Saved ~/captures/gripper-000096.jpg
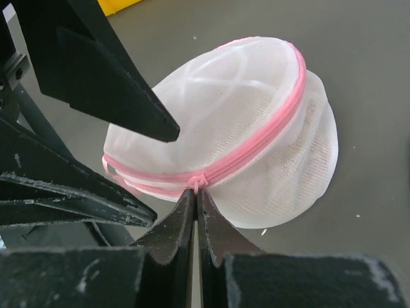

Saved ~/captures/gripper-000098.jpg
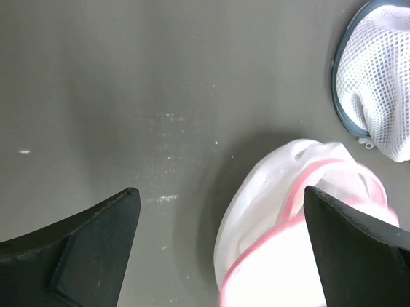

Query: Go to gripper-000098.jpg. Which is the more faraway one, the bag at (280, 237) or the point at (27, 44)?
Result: The bag at (280, 237) is more distant.
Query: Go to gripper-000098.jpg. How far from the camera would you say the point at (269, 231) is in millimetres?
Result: Somewhere near 191 mm.
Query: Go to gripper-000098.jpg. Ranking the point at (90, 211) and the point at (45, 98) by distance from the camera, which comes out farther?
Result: The point at (45, 98) lies farther out.
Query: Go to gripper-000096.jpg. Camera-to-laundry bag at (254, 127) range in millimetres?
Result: 152 mm from the camera.
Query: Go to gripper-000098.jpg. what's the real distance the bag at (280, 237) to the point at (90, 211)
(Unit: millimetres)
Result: ~128 mm
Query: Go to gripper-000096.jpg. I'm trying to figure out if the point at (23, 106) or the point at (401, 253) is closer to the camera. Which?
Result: Should be the point at (401, 253).
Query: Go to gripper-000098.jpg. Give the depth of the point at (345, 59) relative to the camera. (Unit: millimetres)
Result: 267 mm.
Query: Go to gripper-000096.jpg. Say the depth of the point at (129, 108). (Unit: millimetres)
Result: The depth is 140 mm.
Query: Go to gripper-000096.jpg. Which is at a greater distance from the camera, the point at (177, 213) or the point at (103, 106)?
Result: I'd go with the point at (103, 106).
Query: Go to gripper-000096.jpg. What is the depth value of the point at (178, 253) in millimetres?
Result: It's roughly 70 mm from the lens.
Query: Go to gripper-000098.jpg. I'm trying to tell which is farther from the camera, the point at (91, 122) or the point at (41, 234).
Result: The point at (91, 122) is farther.
